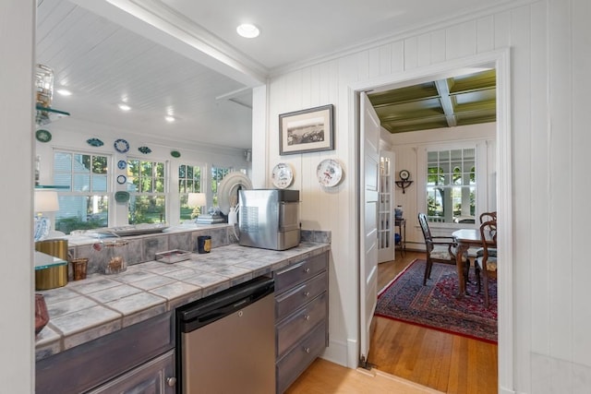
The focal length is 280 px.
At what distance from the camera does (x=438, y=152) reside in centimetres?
583

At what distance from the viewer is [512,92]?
1606mm

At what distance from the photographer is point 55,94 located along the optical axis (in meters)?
3.31

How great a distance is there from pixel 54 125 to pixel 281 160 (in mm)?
4157

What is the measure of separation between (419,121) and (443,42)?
3.79 m

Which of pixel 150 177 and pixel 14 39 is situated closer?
pixel 14 39

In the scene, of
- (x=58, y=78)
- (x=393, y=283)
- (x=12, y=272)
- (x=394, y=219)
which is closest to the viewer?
(x=12, y=272)

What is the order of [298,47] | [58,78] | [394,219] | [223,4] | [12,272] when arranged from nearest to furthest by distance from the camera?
1. [12,272]
2. [223,4]
3. [298,47]
4. [58,78]
5. [394,219]

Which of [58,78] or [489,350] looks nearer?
[489,350]

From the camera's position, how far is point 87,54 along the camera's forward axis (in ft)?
7.66

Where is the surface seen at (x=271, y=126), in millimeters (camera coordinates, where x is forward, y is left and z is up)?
(2473, 207, 617)

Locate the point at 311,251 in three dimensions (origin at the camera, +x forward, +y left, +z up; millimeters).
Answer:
(1954, -112, -379)

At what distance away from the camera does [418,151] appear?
5.96m

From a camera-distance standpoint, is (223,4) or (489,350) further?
(489,350)

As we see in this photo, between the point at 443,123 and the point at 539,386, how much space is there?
4.84 m

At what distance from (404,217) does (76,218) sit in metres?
6.19

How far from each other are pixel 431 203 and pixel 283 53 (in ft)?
16.2

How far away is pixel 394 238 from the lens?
17.8ft

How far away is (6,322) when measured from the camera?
458 mm

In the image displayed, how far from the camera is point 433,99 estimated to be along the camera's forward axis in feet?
13.3

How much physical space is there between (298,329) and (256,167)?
1376 mm

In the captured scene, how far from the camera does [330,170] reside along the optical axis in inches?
86.1

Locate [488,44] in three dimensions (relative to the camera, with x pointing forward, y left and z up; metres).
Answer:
(1.66, -1.14, 0.90)
